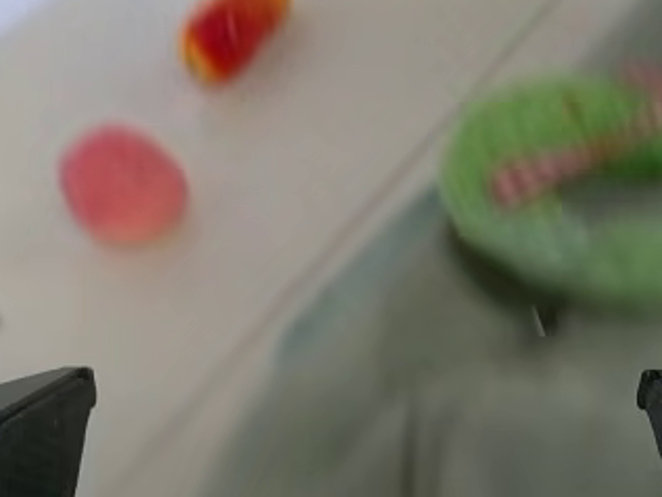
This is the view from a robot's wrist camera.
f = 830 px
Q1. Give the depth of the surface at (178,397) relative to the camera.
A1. 0.36 metres

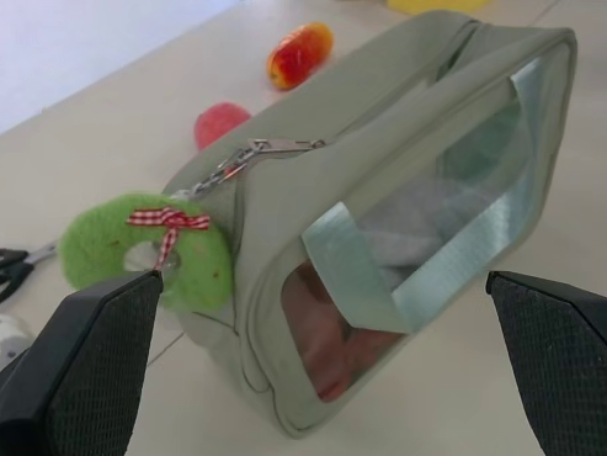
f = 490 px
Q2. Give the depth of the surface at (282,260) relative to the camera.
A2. 0.19 metres

